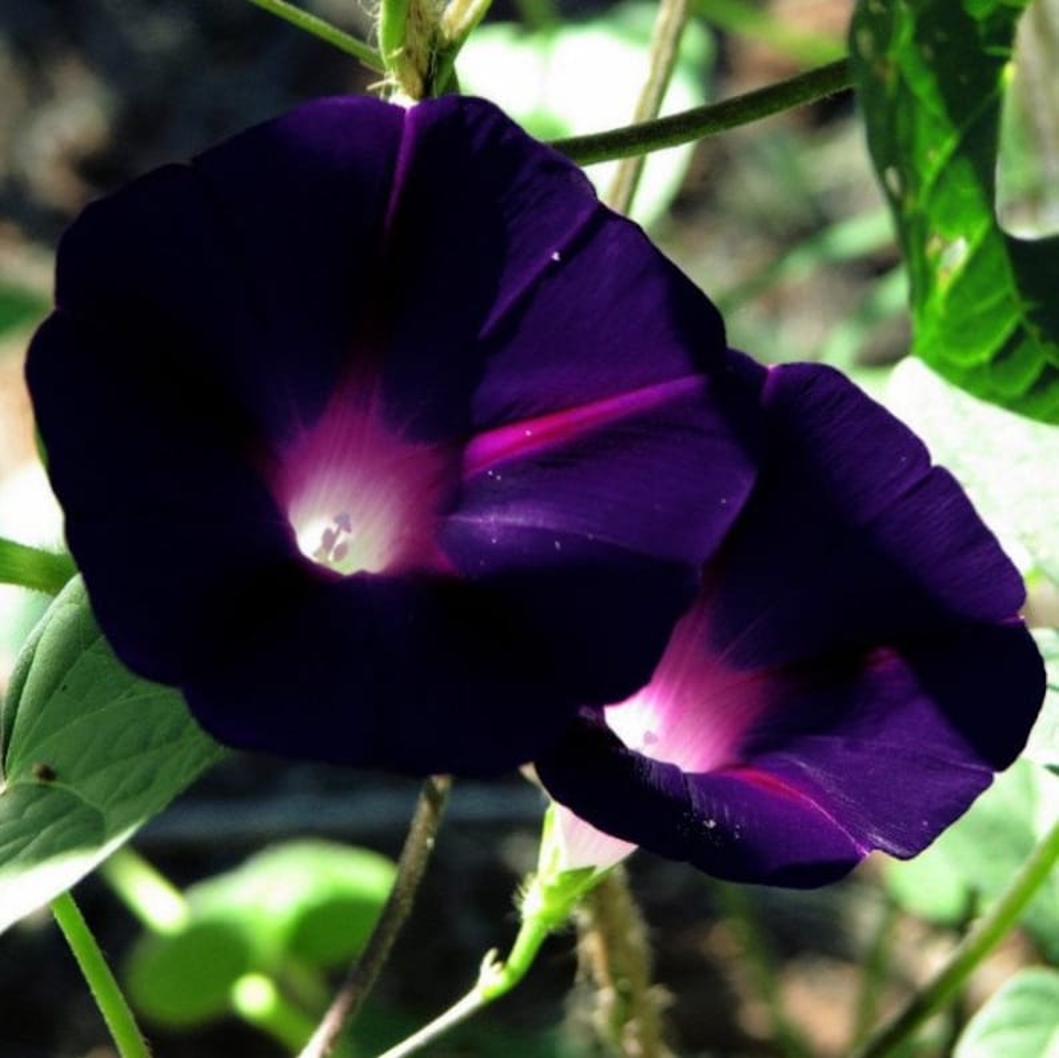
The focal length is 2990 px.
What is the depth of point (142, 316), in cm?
21.4
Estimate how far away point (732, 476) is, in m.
0.220
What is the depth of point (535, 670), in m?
0.213
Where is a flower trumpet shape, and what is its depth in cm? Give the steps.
Location: (384, 434)
Edge pixels: (59, 295), (699, 567)
Apparent size = sqrt((699 - 59)^2 + (567 - 295)^2) = 695 px
Actual size ≈ 5.0 cm
Distance from the camera = focal length * actual size / apparent size = 2990 * 5.0 / 695 = 21.5 cm
